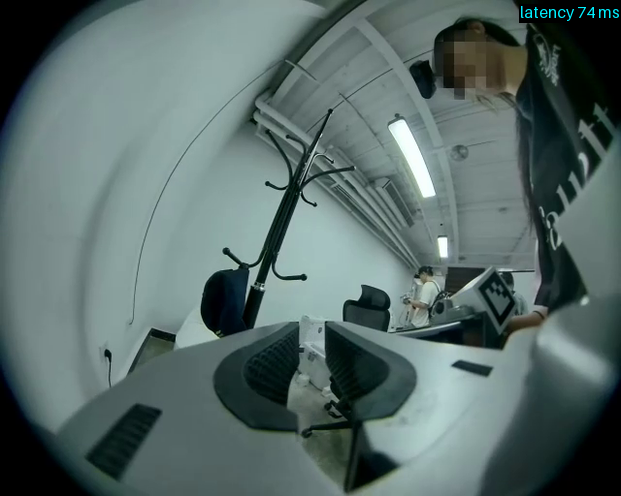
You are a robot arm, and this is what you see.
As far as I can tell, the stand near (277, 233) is 1.6 feet from the camera.
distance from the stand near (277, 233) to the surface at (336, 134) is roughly 6.2 feet
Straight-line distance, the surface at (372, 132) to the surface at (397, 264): 11.3 feet.
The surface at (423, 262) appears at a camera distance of 12.9 feet.
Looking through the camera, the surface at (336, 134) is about 5.3 feet away.
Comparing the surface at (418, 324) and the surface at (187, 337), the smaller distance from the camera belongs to the surface at (187, 337).
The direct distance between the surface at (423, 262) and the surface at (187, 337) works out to 17.7 feet.
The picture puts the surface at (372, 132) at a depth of 4.6 feet.
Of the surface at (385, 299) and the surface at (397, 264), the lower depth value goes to the surface at (385, 299).
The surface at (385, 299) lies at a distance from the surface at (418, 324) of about 3.8 feet.
